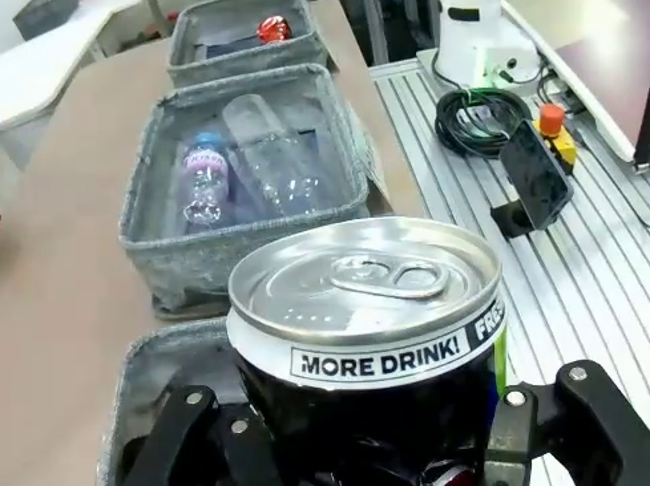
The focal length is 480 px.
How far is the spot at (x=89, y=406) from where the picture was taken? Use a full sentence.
The estimated depth of the spot at (x=89, y=406) from the camera is 39.6 centimetres.
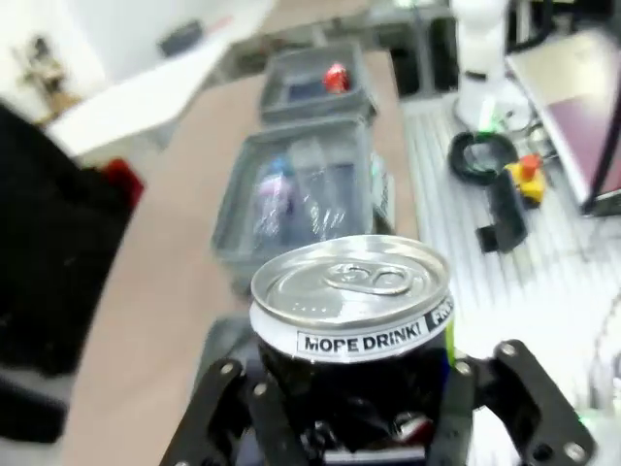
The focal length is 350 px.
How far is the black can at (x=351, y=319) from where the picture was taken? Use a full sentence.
The estimated depth of the black can at (x=351, y=319) from the camera is 8.8 centimetres.
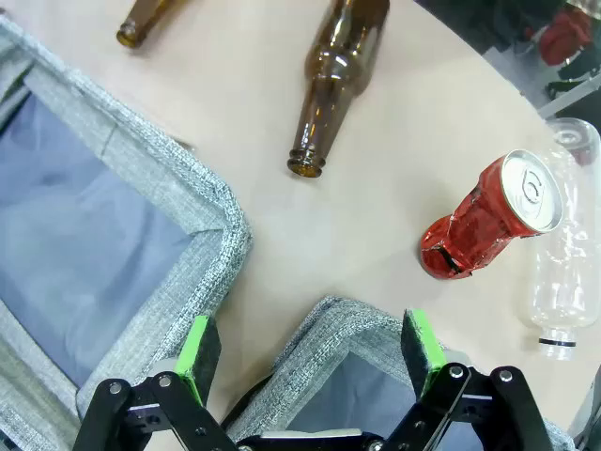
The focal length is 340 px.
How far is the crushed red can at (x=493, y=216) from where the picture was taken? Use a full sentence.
The estimated depth of the crushed red can at (x=493, y=216) from the camera is 17.5 centimetres.
